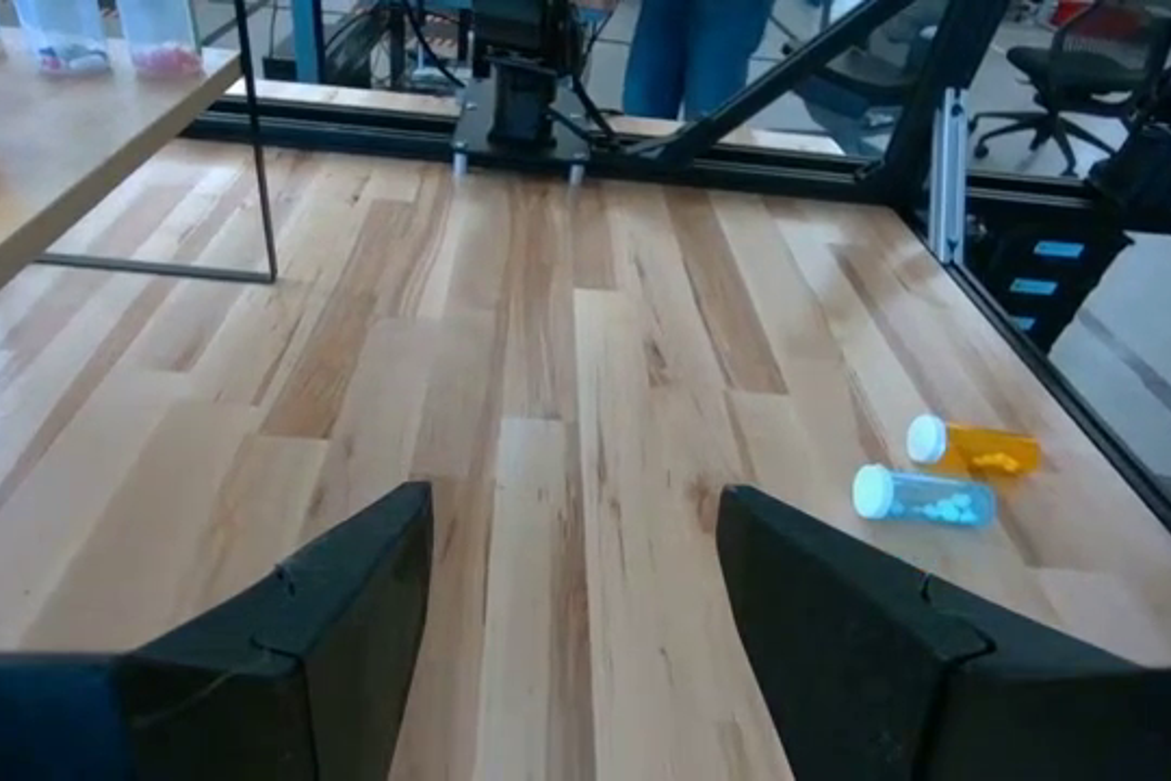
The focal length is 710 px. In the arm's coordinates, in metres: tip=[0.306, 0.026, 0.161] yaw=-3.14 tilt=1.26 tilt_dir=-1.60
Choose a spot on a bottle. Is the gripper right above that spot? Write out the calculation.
Bottle: at (894, 495)
Going straight down, the gripper lands: below the picture
Gap right in the picture: about 0.182 m
Gap up in the picture: about 0.166 m
Picture right, in the arm's axes = (cos(yaw), sin(yaw)) = (cos(-3.14), sin(-3.14)) = (-1.000, -0.002)
Picture up, in the arm's axes = (-sin(yaw), cos(yaw)) = (0.002, -1.000)
Move = gap right * picture right + gap up * picture up = 0.182 * (-1.000, -0.002) + 0.166 * (0.002, -1.000) = (-0.182, -0.166) m
Target = tip + move = (0.306, 0.026) + (-0.182, -0.166) = (0.124, -0.140) m
Distance to move = sqrt((-0.182)^2 + (-0.166)^2) = 0.246 m
Lined up (within 0.02 m)? 0.246 >= 0.02, so no
